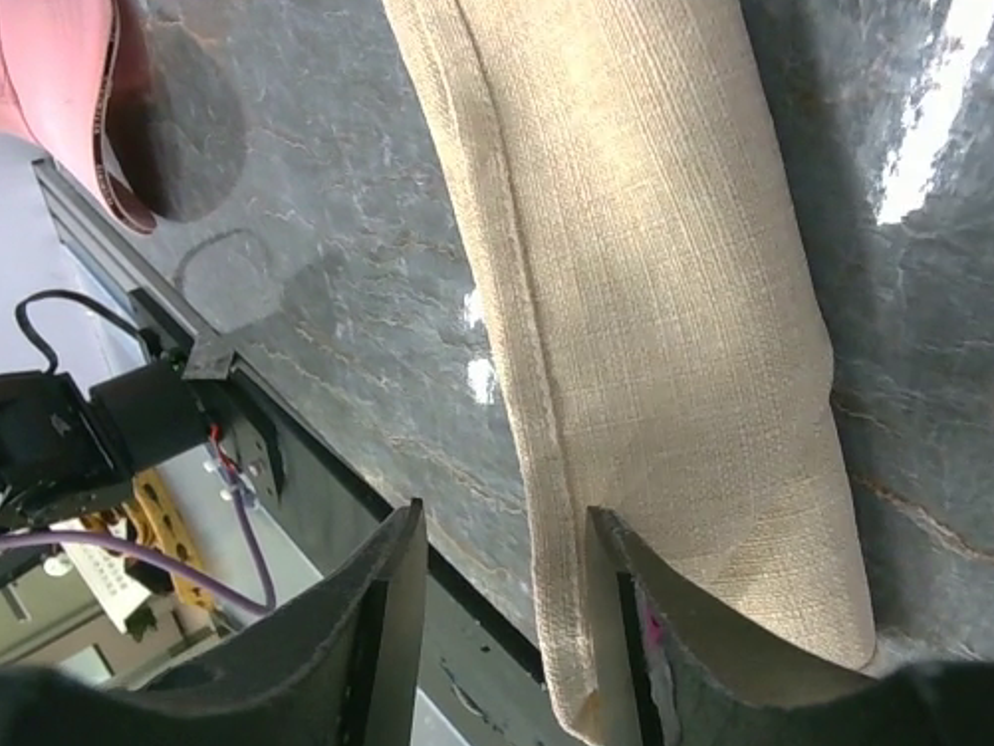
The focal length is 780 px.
I need to move sideways to line up with the pink cap, and the move is two hundred forty-one millimetres to the left.
Measured along the approach axis, the fingertips are short of the plain beige cloth napkin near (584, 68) by fifty-seven millimetres.
The gripper's remaining advance to be level with the pink cap is two hundred ninety-eight millimetres.
